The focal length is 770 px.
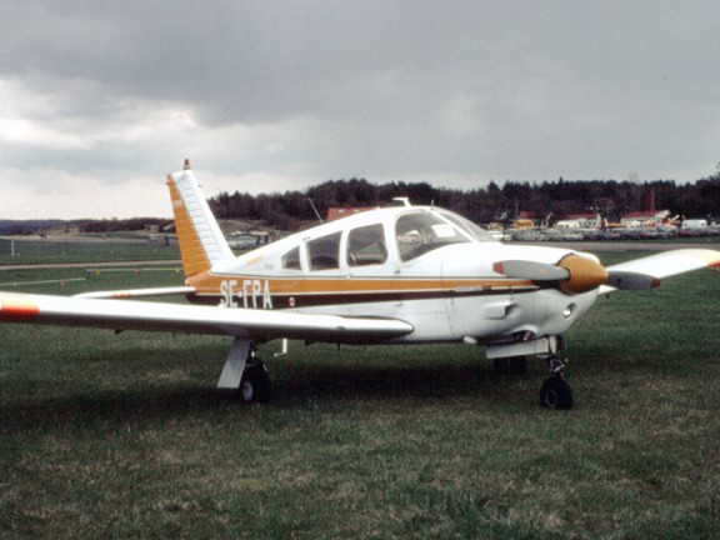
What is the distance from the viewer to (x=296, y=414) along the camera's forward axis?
776 centimetres

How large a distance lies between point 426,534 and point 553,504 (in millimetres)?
976

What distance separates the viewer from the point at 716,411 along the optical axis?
738cm

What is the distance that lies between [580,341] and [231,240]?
5632 centimetres

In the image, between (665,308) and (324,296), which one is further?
(665,308)

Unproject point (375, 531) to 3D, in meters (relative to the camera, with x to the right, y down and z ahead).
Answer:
(0.09, 1.56, 4.60)

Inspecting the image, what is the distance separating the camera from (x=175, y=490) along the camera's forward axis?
547cm

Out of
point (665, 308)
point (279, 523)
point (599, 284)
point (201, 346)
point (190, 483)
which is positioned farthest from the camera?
point (665, 308)

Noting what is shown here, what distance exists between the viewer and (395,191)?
102 ft

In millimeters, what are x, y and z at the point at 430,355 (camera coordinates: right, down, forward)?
(1038, 1258, 11352)

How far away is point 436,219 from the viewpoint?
8.76 m

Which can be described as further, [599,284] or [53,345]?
[53,345]

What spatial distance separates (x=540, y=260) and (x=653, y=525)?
342cm

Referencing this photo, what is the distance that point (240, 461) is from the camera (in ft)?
20.2

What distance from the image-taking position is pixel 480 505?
500cm

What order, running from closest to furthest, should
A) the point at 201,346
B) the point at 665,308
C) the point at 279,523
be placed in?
the point at 279,523
the point at 201,346
the point at 665,308

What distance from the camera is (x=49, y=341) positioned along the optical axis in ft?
44.2

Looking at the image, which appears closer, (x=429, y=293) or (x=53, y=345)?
(x=429, y=293)

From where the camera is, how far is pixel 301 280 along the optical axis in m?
9.26

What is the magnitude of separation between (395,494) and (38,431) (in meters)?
3.83

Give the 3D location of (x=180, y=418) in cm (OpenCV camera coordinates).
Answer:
(-180, 149, 777)

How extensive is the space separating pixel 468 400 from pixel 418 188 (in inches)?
1002

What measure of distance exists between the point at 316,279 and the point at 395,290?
45.1 inches
